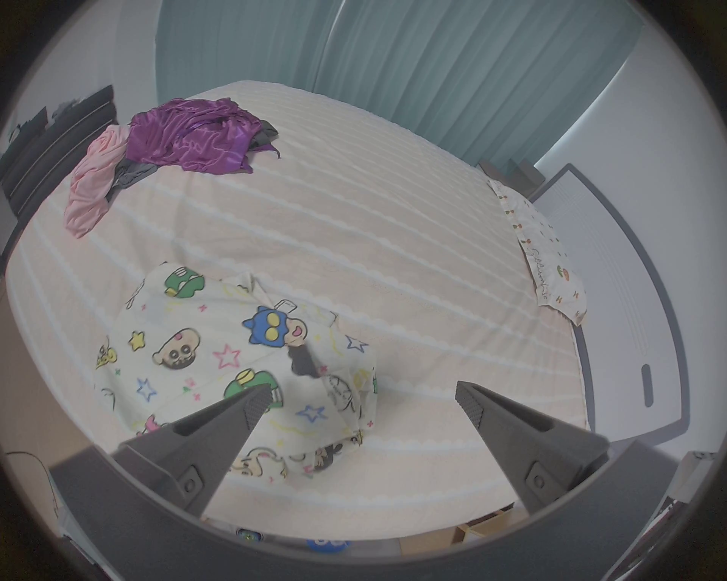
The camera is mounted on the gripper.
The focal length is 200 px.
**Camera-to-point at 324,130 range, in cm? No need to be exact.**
52 centimetres

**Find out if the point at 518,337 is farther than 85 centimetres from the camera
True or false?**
false

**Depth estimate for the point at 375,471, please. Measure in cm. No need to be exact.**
18 centimetres

